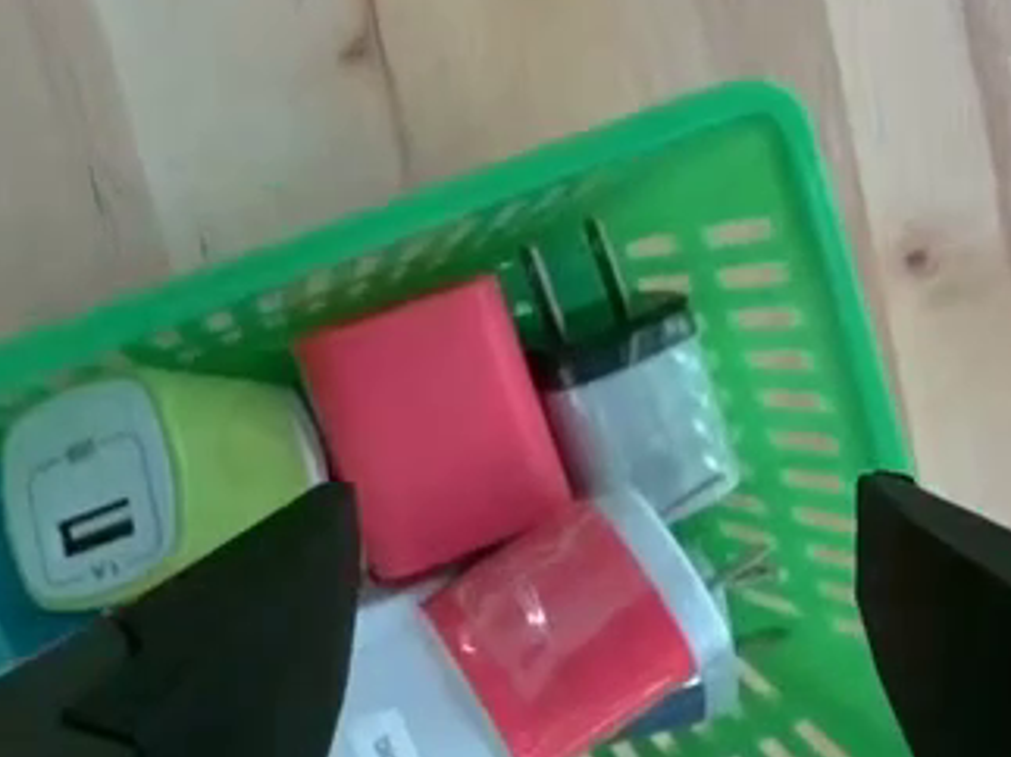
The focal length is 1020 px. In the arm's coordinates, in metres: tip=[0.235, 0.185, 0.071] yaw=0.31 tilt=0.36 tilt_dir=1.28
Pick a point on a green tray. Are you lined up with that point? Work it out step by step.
Green tray: pixel (790, 182)
Going straight down, the gripper lands at: (538, 460)
Gap right in the picture ≈ 0.032 m
Gap up in the picture ≈ 0.041 m
Picture right, in the arm's axes = (cos(yaw), sin(yaw)) = (cos(0.31), sin(0.31)) = (0.952, 0.305)
Picture up, in the arm's axes = (-sin(yaw), cos(yaw)) = (-0.305, 0.952)
Move = gap right * picture right + gap up * picture up = 0.032 * (0.952, 0.305) + 0.041 * (-0.305, 0.952) = (0.018, 0.049) m
Goal = tip + move = (0.235, 0.185) + (0.018, 0.049) = (0.253, 0.234) m
Distance to move = sqrt(0.018^2 + 0.049^2) = 0.052 m
Lined up (within 0.02 m)? 0.052 >= 0.02, so no
